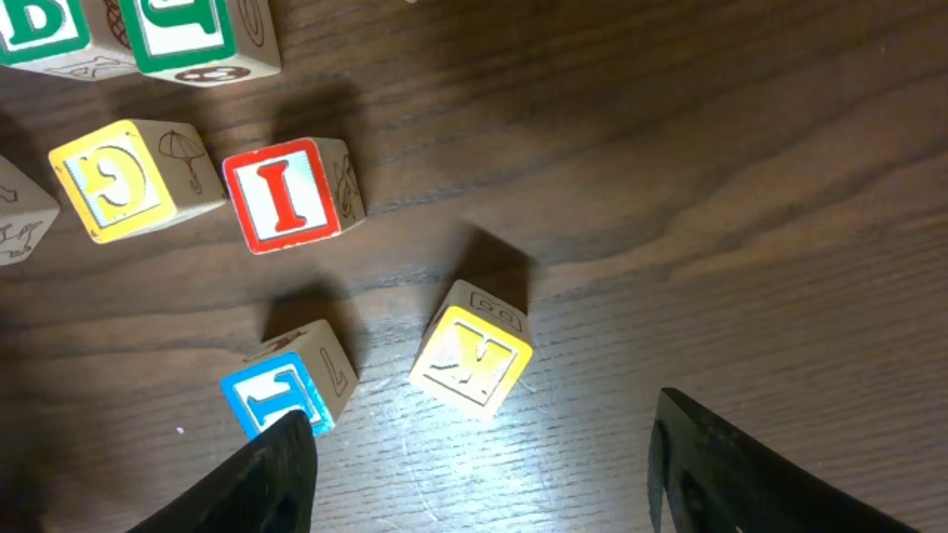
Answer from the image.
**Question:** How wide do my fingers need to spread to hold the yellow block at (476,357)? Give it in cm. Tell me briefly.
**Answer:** 3.0 cm

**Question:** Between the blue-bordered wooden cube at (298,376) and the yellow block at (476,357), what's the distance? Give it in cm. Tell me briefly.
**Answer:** Best guess: 5.8 cm.

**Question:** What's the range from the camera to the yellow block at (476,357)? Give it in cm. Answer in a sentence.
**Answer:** It's 15.1 cm away.

